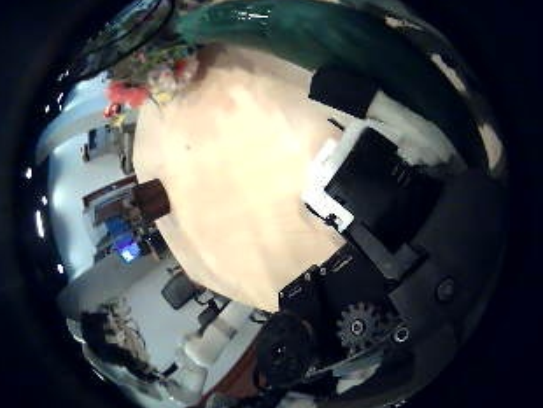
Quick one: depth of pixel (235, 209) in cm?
~18.0 centimeters.

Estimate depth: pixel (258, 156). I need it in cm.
~13.2 centimeters.

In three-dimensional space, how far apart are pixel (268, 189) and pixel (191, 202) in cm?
~18.1 centimeters.

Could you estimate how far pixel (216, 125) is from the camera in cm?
~13.9 centimeters.

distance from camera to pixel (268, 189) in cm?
~14.2 centimeters.

